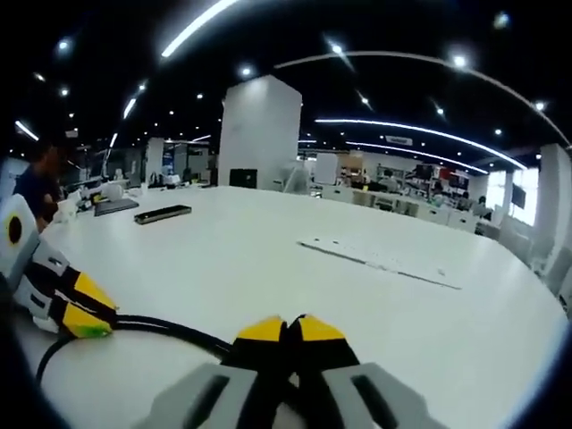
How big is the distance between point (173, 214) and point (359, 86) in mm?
3833

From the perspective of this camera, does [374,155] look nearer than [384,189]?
No

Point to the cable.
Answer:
(166,328)

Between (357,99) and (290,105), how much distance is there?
160.7 cm

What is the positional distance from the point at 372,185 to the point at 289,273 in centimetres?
244.3

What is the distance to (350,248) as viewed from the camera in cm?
32.5

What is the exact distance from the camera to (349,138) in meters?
5.059

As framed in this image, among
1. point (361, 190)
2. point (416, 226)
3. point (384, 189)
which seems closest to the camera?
point (416, 226)

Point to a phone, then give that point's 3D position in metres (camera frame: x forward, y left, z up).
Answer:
(163,214), at (0.408, 0.321, 0.035)

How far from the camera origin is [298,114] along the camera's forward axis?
312.8 cm

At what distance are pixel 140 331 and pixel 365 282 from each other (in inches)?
9.93

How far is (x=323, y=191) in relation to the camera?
7.519ft

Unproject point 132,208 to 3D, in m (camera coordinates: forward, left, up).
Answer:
(0.496, 0.548, 0.070)

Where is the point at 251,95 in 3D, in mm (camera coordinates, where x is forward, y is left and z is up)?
(2488, 599, 2186)

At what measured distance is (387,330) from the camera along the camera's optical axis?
0.451 ft

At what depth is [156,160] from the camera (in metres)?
4.888

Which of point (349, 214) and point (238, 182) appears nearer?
point (349, 214)

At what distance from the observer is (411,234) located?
0.445 metres

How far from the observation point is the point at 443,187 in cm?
337.5
